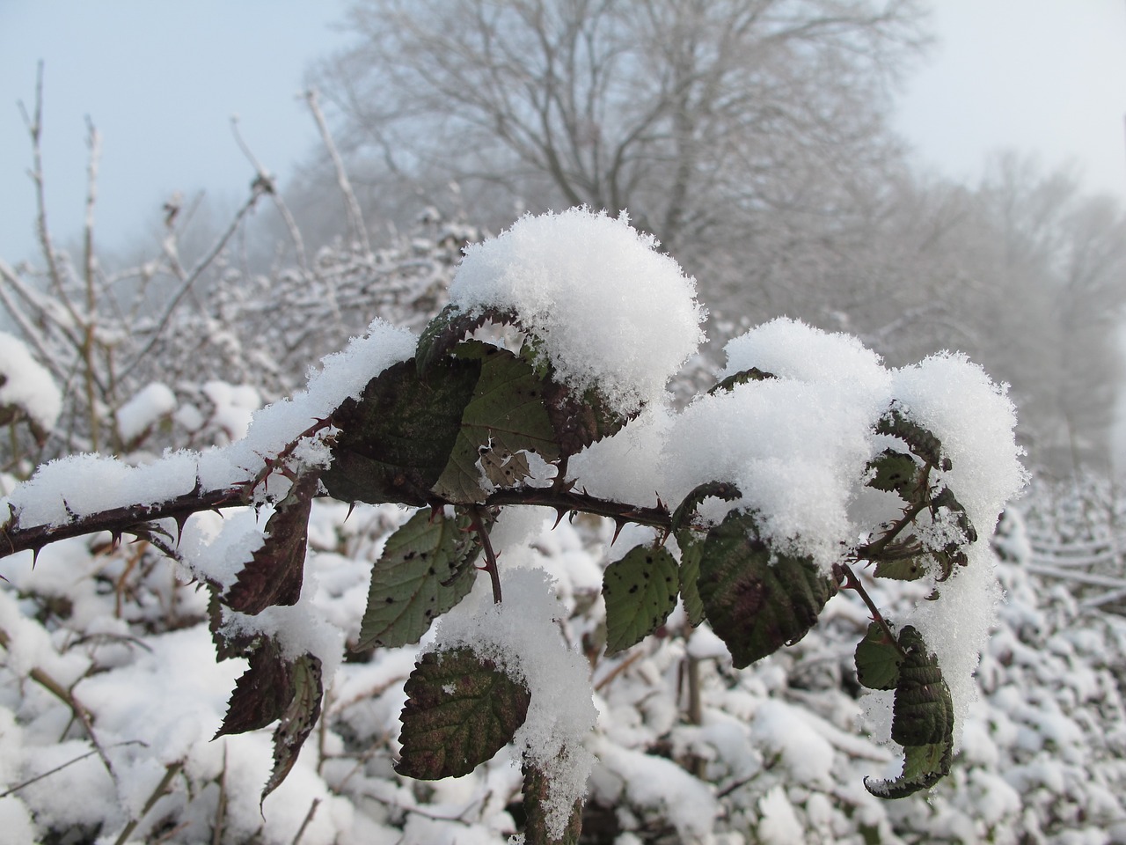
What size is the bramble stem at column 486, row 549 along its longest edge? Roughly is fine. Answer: 0.03 meters
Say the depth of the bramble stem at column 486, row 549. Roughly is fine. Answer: 0.24 meters
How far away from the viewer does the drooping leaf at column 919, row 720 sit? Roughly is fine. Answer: 0.20 meters
